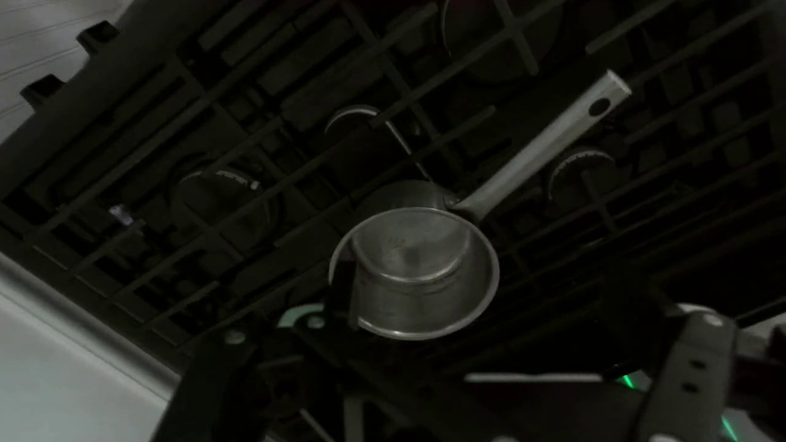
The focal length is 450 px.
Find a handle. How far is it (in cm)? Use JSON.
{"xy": [546, 143], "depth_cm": 31.7}
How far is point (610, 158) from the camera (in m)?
0.462
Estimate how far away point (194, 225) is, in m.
0.482
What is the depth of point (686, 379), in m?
0.087
